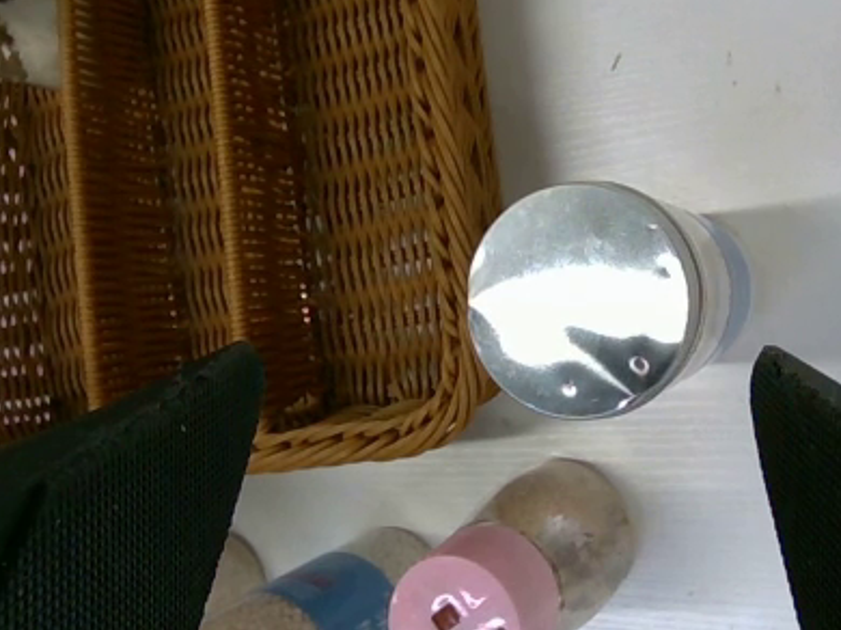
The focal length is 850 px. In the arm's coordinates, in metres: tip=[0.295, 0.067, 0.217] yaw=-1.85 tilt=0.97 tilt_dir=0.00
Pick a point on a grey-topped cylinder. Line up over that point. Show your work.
Grey-topped cylinder: at (607, 290)
Spot straight below the gripper: (598, 343)
Offset right in the image ~ 0.002 m
Offset up in the image ~ 0.012 m
Image right, in the arm's axes = (cos(yaw), sin(yaw)) = (cos(-1.85), sin(-1.85)) = (-0.276, -0.961)
Image up, in the arm's axes = (-sin(yaw), cos(yaw)) = (0.961, -0.276)
Move = offset right * image right + offset up * image up = 0.002 * (-0.276, -0.961) + 0.012 * (0.961, -0.276) = (0.011, -0.005) m
Goal = tip + move = (0.295, 0.067) + (0.011, -0.005) = (0.306, 0.062) m
Length of the move = sqrt(0.011**2 + (-0.005)**2) = 0.012 m
Lined up before the move (within 0.02 m)? 0.012 < 0.02, so yes
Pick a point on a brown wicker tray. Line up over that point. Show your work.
Brown wicker tray: at (255, 162)
Spot straight below the gripper: (598, 343)
Offset right in the image ~ -0.189 m
Offset up in the image ~ 0.068 m
Image right, in the arm's axes = (cos(yaw), sin(yaw)) = (cos(-1.85), sin(-1.85)) = (-0.276, -0.961)
Image up, in the arm's axes = (-sin(yaw), cos(yaw)) = (0.961, -0.276)
Move = offset right * image right + offset up * image up = -0.189 * (-0.276, -0.961) + 0.068 * (0.961, -0.276) = (0.118, 0.163) m
Goal = tip + move = (0.295, 0.067) + (0.118, 0.163) = (0.413, 0.230) m
Length of the move = sqrt(0.118**2 + 0.163**2) = 0.201 m
Lined up before the move (within 0.02 m)? 0.201 >= 0.02, so no
